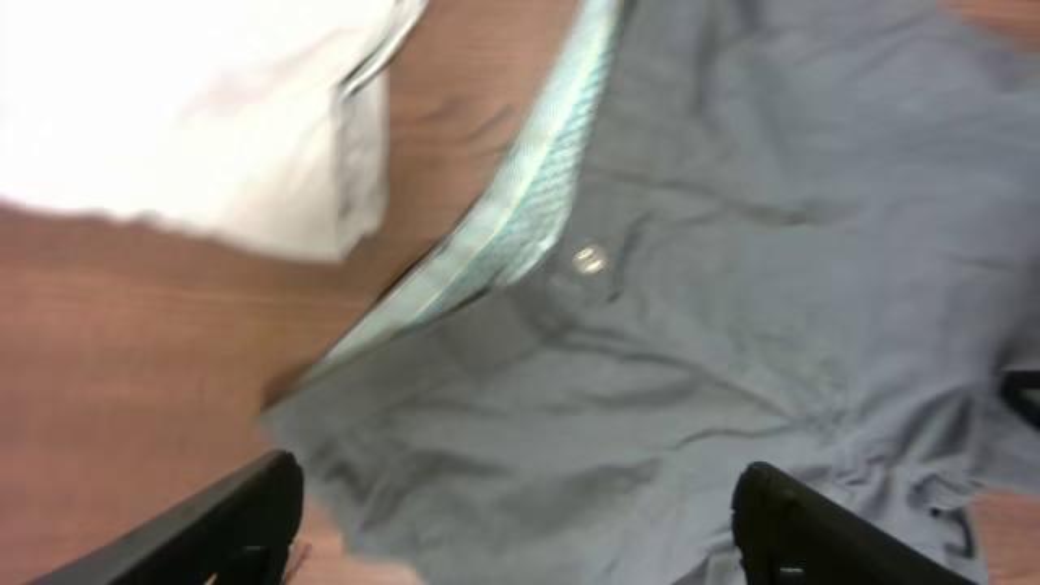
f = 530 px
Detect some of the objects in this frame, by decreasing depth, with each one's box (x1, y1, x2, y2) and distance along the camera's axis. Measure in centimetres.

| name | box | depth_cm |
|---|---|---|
| gray shirt | [265, 0, 1040, 585] | 32.4 |
| white cloth | [0, 0, 424, 262] | 25.8 |

